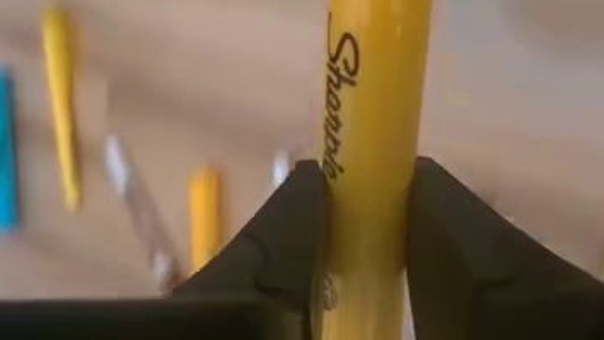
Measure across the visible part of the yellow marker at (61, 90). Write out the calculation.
Real size ≈ 13.8 cm
Opposite edges: (53, 5), (74, 211)
Size in pixels = √((74 − 53)² + (211 − 5)²) = 207 px
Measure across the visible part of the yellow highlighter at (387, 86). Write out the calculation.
Real size ≈ 1.6 cm
Opposite edges: (325, 83), (422, 88)
Size in pixels = √((422 − 325)² + (88 − 83)²) = 97 px
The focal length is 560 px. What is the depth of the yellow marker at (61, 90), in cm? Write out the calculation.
Depth = focal length × real size ÷ size in pixels = 560 × 13.8 ÷ 207 = 37.3 cm
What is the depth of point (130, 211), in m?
0.360
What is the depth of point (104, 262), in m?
0.378
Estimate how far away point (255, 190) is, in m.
0.316
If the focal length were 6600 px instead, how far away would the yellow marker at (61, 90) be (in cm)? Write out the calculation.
Depth = focal length × real size ÷ size in pixels = 6600 × 13.8 ÷ 207 = 440.0 cm
